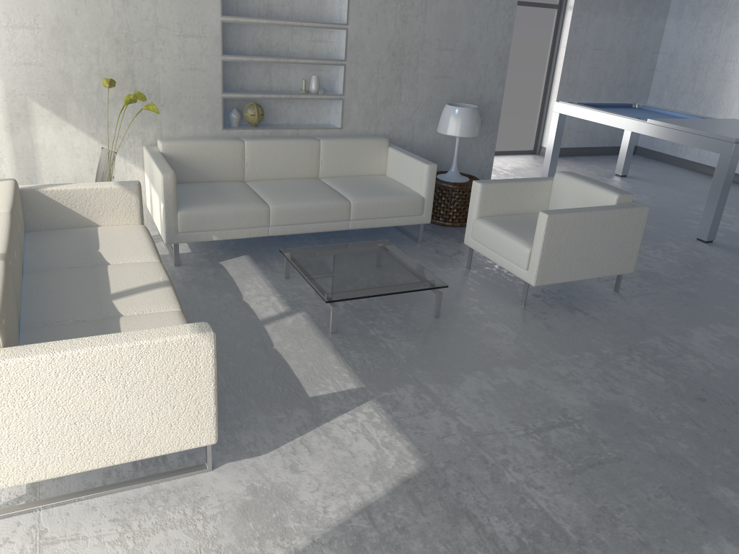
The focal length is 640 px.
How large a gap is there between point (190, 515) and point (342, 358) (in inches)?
46.2

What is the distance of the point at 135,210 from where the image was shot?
3547 millimetres

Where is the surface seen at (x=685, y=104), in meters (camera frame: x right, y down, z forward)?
(3.93, -2.14, 7.95)

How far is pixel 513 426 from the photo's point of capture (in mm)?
2688

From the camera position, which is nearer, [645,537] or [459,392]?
[645,537]

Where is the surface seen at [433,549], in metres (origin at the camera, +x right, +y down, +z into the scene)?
(0.20, 0.87, 2.04)

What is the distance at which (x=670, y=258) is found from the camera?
15.8 feet

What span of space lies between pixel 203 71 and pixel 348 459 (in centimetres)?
308

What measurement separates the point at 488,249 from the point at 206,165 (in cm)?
200

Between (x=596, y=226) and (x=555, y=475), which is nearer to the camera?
(x=555, y=475)

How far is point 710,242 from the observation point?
5269 mm

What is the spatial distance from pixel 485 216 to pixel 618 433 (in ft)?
6.09

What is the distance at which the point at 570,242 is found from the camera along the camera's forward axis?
3.69 m

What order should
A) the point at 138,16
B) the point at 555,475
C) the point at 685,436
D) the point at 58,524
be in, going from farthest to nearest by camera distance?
the point at 138,16, the point at 685,436, the point at 555,475, the point at 58,524

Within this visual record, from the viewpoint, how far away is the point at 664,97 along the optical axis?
8.22 m

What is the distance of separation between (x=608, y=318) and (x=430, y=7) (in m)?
2.76

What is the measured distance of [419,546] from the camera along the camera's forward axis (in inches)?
80.7

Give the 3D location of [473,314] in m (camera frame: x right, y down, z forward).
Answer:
(0.60, 0.21, 3.67)

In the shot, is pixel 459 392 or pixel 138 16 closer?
pixel 459 392

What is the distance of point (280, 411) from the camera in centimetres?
266

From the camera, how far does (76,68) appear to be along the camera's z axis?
160 inches

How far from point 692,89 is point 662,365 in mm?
5885

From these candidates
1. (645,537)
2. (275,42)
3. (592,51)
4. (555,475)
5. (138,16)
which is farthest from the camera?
(592,51)
